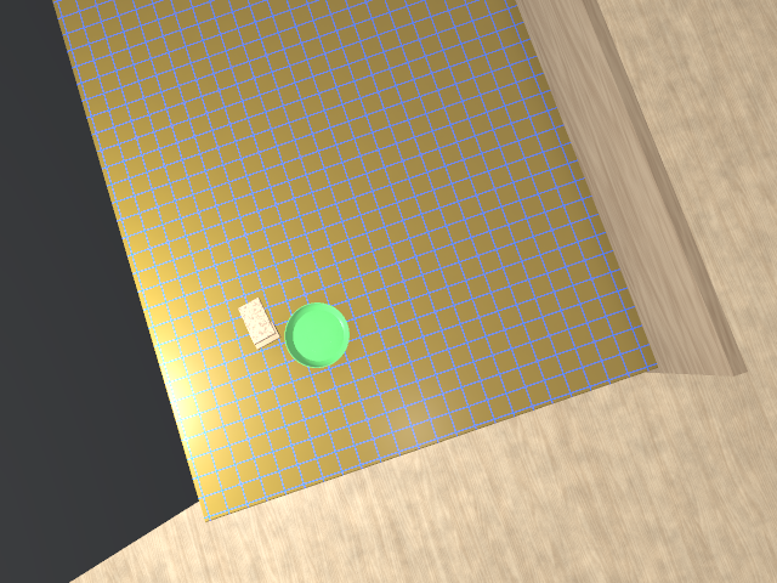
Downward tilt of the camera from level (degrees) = 83
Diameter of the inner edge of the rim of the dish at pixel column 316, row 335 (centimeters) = 11.6
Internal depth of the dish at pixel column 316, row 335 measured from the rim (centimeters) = 1.6
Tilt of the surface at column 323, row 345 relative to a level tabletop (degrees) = 0
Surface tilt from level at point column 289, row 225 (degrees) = 0
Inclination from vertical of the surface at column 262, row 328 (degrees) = 78
